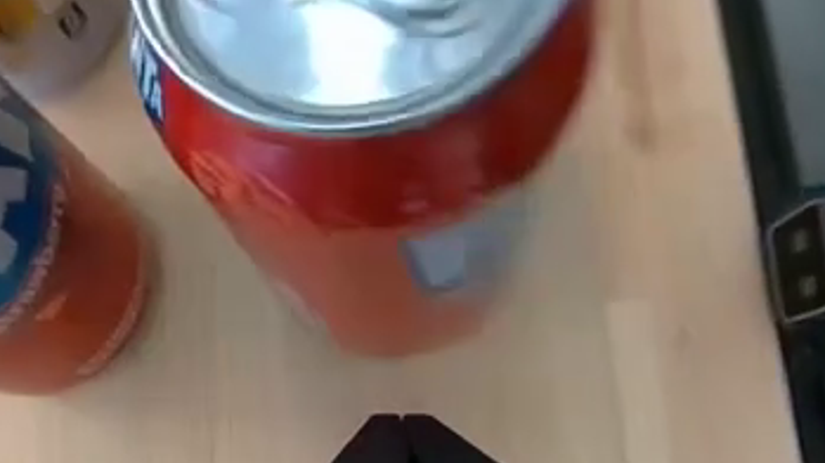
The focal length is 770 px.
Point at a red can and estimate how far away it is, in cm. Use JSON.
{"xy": [367, 102], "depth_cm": 8.5}
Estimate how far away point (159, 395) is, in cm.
20.8
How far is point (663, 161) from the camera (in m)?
0.354
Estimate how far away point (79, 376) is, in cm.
19.9
